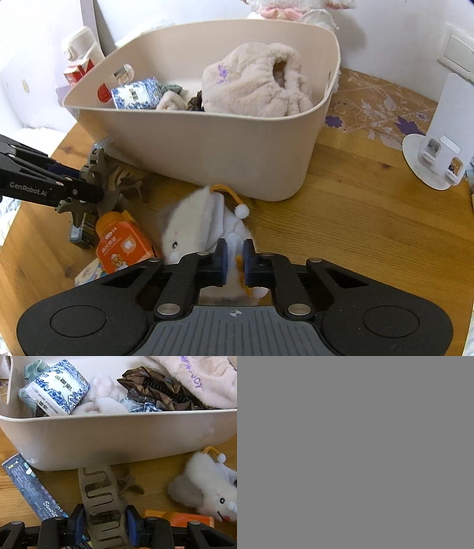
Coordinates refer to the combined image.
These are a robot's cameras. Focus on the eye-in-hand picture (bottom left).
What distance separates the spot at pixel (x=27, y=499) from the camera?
about 171 mm
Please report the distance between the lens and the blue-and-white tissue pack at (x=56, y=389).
about 166 mm
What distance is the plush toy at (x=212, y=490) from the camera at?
about 189 mm
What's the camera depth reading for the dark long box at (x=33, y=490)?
about 176 mm
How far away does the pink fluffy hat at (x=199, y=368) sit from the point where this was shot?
about 184 mm
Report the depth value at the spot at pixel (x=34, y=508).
about 168 mm
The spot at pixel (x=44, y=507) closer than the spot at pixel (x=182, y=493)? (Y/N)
Y
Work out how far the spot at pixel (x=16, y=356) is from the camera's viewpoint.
about 198 mm
